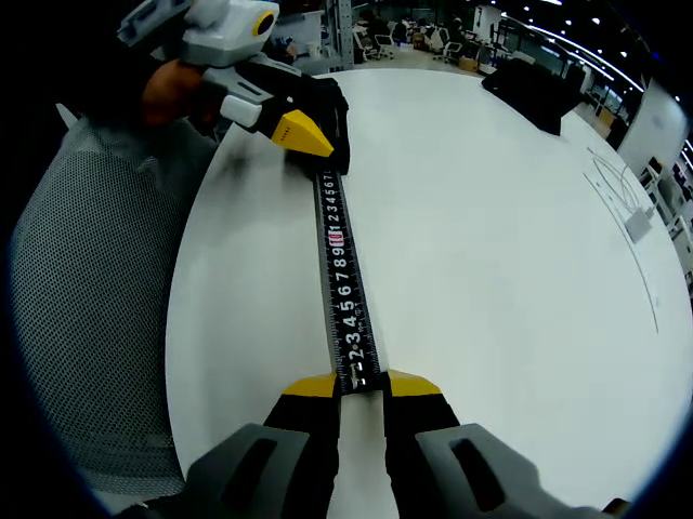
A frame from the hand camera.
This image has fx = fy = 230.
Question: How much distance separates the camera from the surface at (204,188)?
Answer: It's roughly 0.221 metres from the lens.

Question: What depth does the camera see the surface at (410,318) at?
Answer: I'd say 0.140 metres.

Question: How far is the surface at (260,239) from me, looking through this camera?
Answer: Roughly 0.176 metres.

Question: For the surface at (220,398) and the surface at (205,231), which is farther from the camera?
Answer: That would be the surface at (205,231).

